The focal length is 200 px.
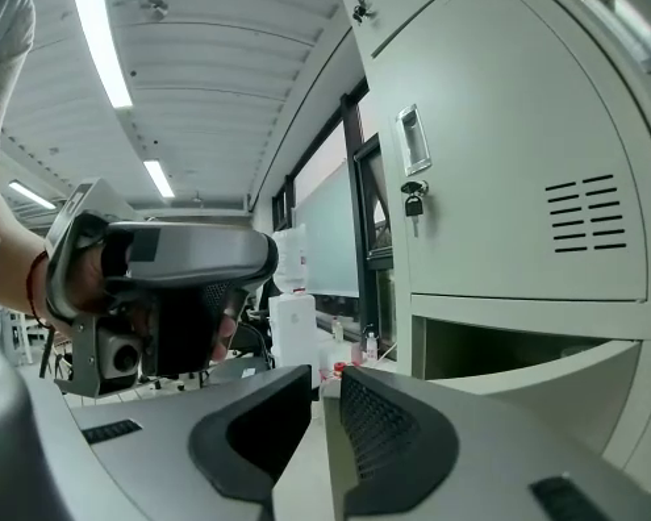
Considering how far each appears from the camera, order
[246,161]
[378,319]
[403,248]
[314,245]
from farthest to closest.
[246,161], [314,245], [378,319], [403,248]

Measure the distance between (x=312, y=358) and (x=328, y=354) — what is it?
10.10 inches

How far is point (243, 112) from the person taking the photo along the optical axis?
1957mm

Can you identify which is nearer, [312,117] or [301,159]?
[312,117]

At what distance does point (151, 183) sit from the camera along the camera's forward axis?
2726 millimetres

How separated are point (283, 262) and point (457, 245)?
51.90 inches

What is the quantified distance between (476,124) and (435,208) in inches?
4.42

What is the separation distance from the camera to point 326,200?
7.268ft

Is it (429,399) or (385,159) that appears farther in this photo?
(385,159)

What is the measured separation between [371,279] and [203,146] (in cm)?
292.2

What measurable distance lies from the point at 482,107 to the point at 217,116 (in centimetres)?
275.6

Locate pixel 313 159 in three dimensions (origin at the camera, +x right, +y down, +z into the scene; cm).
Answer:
(-16.3, -137.4, 254.5)

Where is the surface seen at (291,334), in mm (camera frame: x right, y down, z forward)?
(-247, 535, 1366)

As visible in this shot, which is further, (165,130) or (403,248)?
(165,130)

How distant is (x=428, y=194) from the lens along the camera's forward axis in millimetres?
238

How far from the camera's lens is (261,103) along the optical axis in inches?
73.52

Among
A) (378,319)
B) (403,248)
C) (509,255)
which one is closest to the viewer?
(509,255)

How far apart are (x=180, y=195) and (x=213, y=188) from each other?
75.6 centimetres

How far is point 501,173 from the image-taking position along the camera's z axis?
0.503 ft

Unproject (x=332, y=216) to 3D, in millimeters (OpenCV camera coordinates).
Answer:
(71, -486, 2154)

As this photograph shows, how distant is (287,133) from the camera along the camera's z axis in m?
2.169

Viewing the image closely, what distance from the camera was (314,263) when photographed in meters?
2.621

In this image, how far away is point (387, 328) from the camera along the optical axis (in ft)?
5.206
